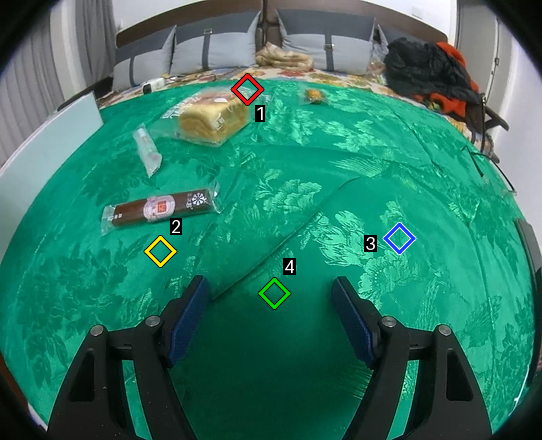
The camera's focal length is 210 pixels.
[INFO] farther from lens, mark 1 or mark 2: mark 1
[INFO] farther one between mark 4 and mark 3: mark 3
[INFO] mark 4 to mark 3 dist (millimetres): 106
